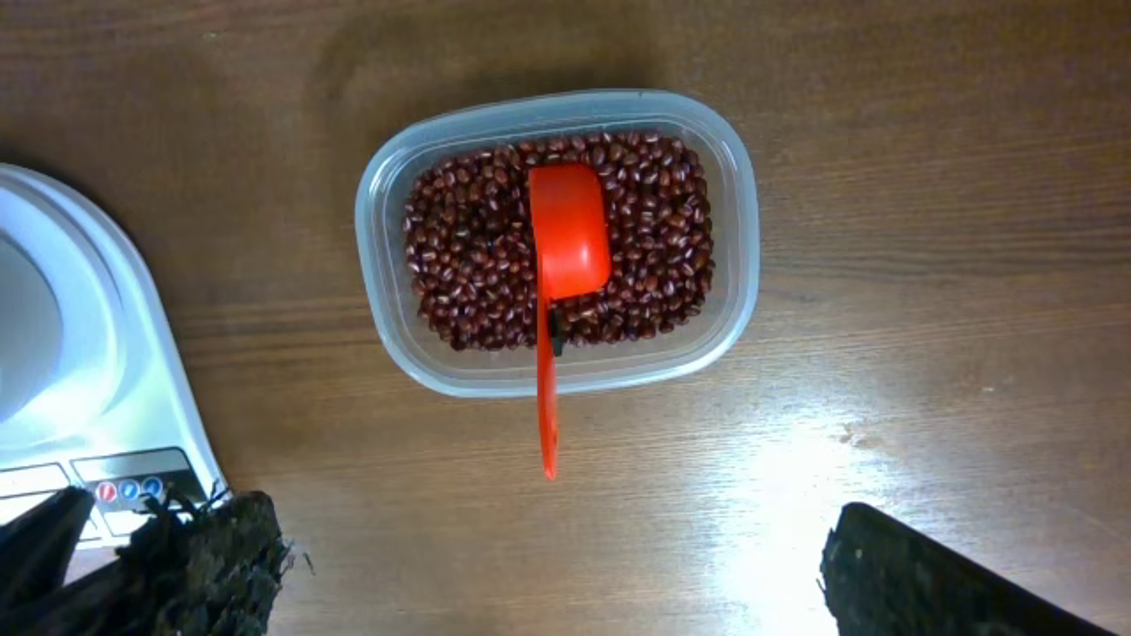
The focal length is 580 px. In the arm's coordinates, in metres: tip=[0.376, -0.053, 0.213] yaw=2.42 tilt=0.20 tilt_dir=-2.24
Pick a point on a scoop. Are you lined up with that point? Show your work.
Scoop: pixel (568, 205)
Where the gripper would land: (566, 312)
Gap right in the image ≈ 0.000 m
Gap up in the image ≈ 0.048 m
Image right, in the arm's axes = (cos(yaw), sin(yaw)) = (cos(2.42), sin(2.42)) = (-0.751, 0.661)
Image up, in the arm's axes = (-sin(yaw), cos(yaw)) = (-0.661, -0.751)
Move = gap right × image right + gap up × image up = 0.000 × (-0.751, 0.661) + 0.048 × (-0.661, -0.751) = (-0.032, -0.036) m
New position = tip + move = (0.376, -0.053) + (-0.032, -0.036) = (0.344, -0.089) m
Length of the move = √((-0.032)² + (-0.036)²) = 0.048 m
Lined up (within 0.02 m)? 0.048 ≥ 0.02, so no
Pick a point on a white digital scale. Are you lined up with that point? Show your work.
White digital scale: pixel (99, 417)
Where the gripper would land: (566, 312)
Gap right in the image ≈ -0.255 m
Gap up in the image ≈ -0.069 m
Image right, in the arm's axes = (cos(yaw), sin(yaw)) = (cos(2.42), sin(2.42)) = (-0.751, 0.661)
Image up, in the arm's axes = (-sin(yaw), cos(yaw)) = (-0.661, -0.751)
Move = gap right × image right + gap up × image up = -0.255 × (-0.751, 0.661) + (-0.069) × (-0.661, -0.751) = (0.237, -0.117) m
New position = tip + move = (0.376, -0.053) + (0.237, -0.117) = (0.613, -0.170) m
Length of the move = √(0.237² + (-0.117)²) = 0.264 m
Lined up (within 0.02 m)? 0.264 ≥ 0.02, so no
